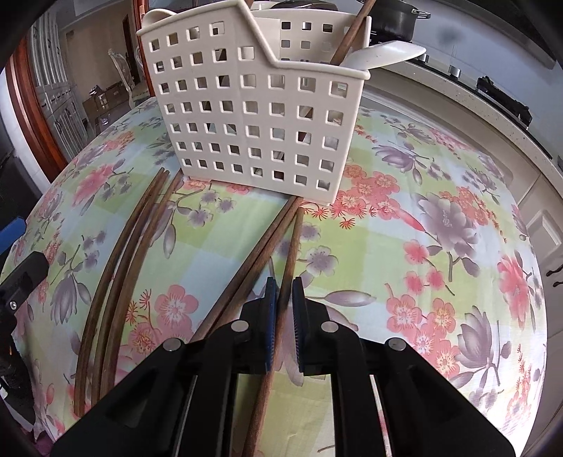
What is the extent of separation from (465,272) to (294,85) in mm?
193

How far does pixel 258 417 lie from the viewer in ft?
0.28

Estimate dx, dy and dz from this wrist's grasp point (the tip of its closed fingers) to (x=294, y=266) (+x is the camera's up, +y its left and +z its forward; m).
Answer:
(0.014, -0.006, 0.012)

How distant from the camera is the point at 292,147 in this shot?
0.14 metres

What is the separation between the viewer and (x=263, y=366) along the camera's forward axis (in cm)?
6.3

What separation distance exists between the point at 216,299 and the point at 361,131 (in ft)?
0.86

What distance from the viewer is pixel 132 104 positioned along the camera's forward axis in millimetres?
1637

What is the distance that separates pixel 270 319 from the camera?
0.08m

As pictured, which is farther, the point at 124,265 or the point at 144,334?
the point at 124,265

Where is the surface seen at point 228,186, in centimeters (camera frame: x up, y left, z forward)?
(4.1, 4.9, 18.6)

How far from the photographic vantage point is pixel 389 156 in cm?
22.3

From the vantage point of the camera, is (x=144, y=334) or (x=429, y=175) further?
(x=429, y=175)

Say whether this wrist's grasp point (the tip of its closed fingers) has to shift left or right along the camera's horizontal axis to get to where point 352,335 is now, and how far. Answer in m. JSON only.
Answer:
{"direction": "right", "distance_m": 0.024}

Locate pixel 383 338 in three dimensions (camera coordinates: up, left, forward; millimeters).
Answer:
(-66, -62, 113)

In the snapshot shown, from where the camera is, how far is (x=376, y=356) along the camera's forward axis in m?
0.07

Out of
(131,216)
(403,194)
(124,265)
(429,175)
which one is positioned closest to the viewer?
(124,265)

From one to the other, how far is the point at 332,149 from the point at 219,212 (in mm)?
98

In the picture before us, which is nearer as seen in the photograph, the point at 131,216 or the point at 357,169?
the point at 131,216

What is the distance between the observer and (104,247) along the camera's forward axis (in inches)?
5.81

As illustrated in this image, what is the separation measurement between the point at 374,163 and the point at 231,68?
0.17 meters

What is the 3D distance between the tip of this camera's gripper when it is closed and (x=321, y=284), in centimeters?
2.4

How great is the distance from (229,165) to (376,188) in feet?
0.44

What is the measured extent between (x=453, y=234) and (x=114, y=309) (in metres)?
0.29

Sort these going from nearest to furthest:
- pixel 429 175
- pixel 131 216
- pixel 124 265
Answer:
pixel 124 265
pixel 131 216
pixel 429 175

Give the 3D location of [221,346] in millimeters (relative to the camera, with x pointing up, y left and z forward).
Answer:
(-39, 21, 65)

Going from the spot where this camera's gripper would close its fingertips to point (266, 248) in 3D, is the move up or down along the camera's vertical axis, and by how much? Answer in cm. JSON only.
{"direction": "up", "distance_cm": 2.6}

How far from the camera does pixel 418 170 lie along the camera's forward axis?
0.21 m
